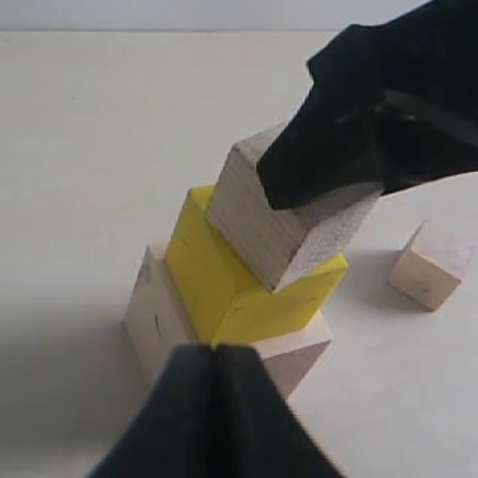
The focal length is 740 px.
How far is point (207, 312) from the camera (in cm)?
35.4
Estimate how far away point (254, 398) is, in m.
0.097
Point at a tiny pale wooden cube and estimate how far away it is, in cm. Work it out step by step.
Position in the image: (432, 267)
Edge pixels: (412, 296), (452, 234)
Span in pixels = sqrt((452 - 412)**2 + (296 - 234)**2) = 74 px
Actual span ~ 5.2 cm
Depth = focal length * actual span / span in pixels = 740 * 5.2 / 74 = 52.0 cm
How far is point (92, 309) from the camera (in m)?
0.458
